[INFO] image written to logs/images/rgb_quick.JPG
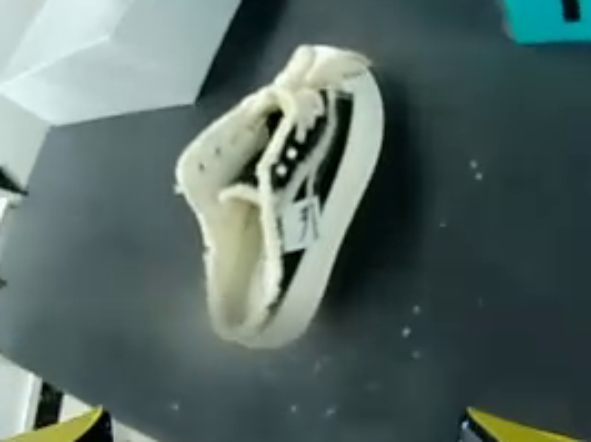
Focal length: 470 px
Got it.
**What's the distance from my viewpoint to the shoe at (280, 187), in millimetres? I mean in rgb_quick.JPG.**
309 millimeters

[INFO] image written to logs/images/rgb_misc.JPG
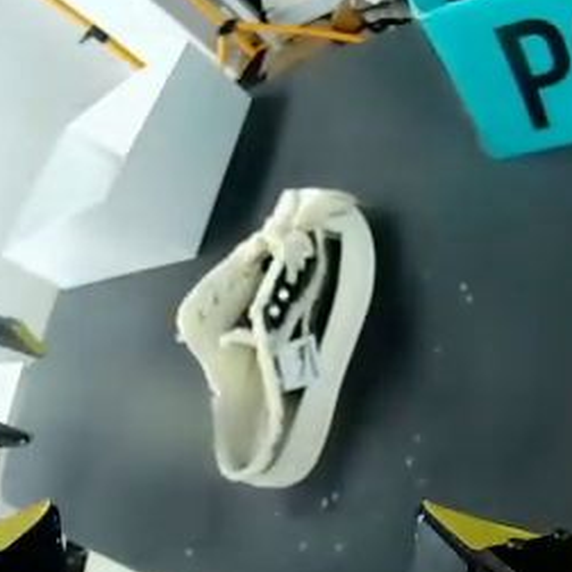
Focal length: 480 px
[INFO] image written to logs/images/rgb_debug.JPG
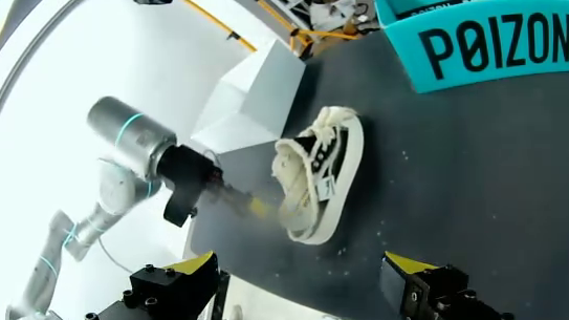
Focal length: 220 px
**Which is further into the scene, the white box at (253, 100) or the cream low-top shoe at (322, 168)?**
the white box

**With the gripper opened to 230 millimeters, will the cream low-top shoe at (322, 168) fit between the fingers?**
yes

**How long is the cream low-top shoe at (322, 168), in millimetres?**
239 millimeters

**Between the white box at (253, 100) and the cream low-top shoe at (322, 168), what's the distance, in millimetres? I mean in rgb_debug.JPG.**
296 millimeters

